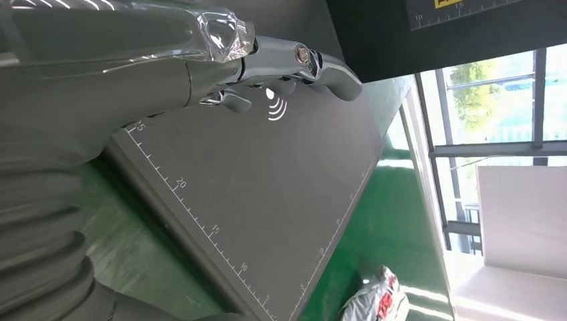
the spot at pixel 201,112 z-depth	19.0 cm
